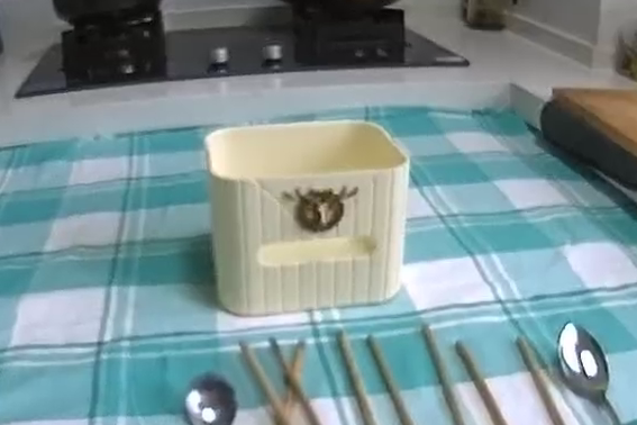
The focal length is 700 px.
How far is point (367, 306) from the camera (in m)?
0.58
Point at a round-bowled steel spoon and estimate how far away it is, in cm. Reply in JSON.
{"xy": [581, 358], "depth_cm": 46.4}
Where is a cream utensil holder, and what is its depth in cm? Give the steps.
Location: (307, 201)
Edges: (212, 224), (405, 210)
Apparent size = sqrt((405 - 212)^2 + (224 - 210)^2) = 194 px
Actual size: about 15.4 cm
Depth = focal length * actual size / apparent size = 700 * 15.4 / 194 = 55.6 cm
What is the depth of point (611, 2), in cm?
99.8
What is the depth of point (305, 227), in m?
0.53
